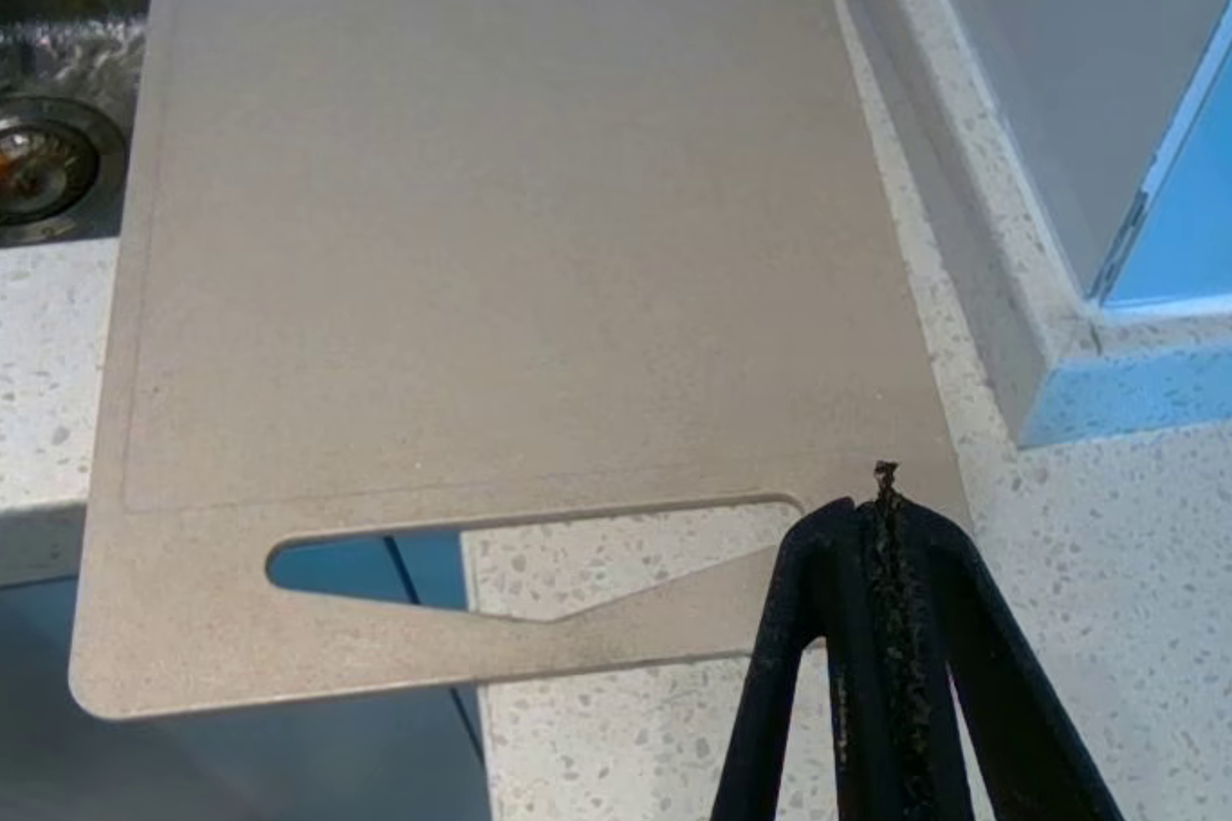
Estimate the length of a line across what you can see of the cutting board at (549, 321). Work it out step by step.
Physical size: about 23.4 cm
Endpoints: (112, 321), (915, 321)
Size in the image = 915 - 112 = 803 px
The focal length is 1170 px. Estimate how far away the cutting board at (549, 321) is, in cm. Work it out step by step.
Distance = focal length * physical size / size in the image = 1170 * 23.4 / 803 = 34.1 cm
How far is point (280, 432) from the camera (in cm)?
31.7
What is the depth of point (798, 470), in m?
0.323
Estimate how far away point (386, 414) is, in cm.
32.2
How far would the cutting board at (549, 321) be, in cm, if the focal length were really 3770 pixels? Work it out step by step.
Distance = focal length * physical size / size in the image = 3770 * 23.4 / 803 = 109.9 cm
